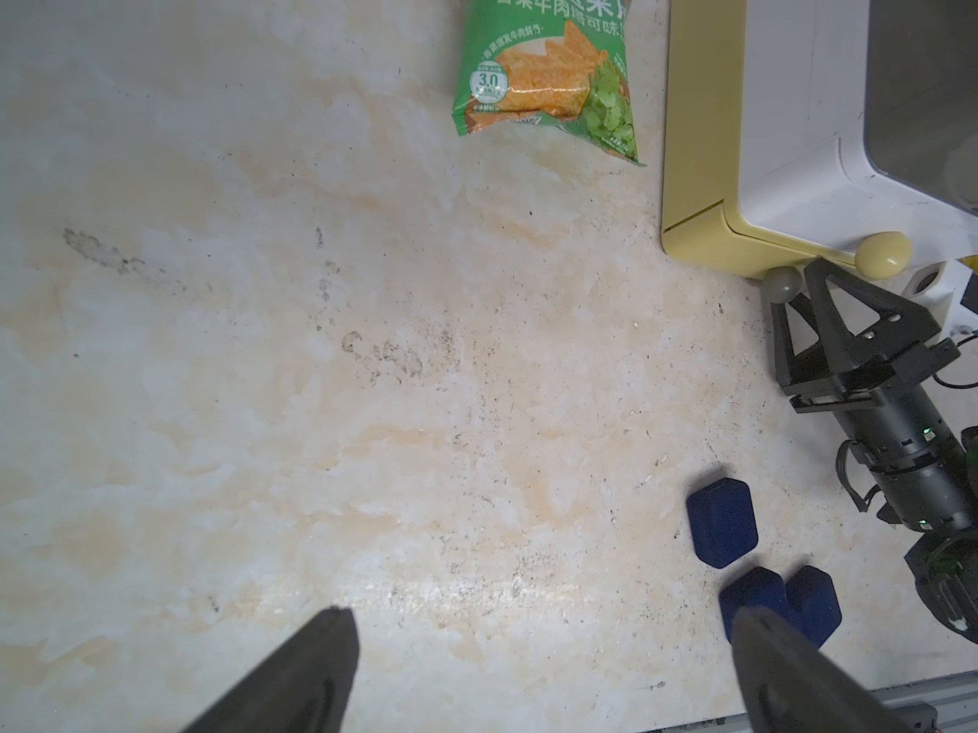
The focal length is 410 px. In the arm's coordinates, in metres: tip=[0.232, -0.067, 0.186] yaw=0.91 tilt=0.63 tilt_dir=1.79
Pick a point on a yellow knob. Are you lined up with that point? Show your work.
Yellow knob: at (887, 250)
Spot straight below the gripper: (414, 475)
Error right in the picture ≈ 0.274 m
Error up in the picture ≈ 0.132 m
Picture right, in the arm's axes = (cos(yaw), sin(yaw)) = (cos(0.91), sin(0.91)) = (0.614, 0.790)
Picture up, in the arm's axes = (-sin(yaw), cos(yaw)) = (-0.790, 0.614)
Move = error right × picture right + error up × picture up = 0.274 × (0.614, 0.790) + 0.132 × (-0.790, 0.614) = (0.064, 0.298) m
Goal = tip + move = (0.232, -0.067) + (0.064, 0.298) = (0.296, 0.231) m
Length of the move = √(0.064² + 0.298²) = 0.305 m
Lined up (within 0.02 m)? 0.305 ≥ 0.02, so no
